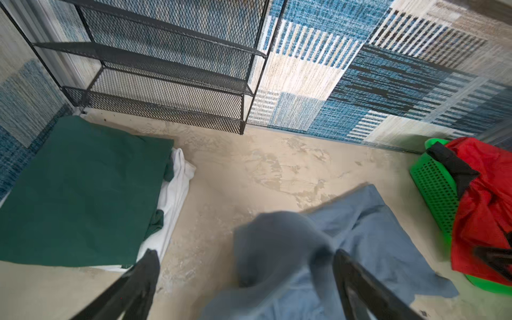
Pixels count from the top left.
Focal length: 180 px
1. Which side of the photo is the dark green t-shirt seen at [77, 194] on, left or right?
1: right
2: left
2: left
2. Would swinging the camera left bring the dark green t-shirt seen at [77, 194] closer to the middle of the image?
1: yes
2: no
1: yes
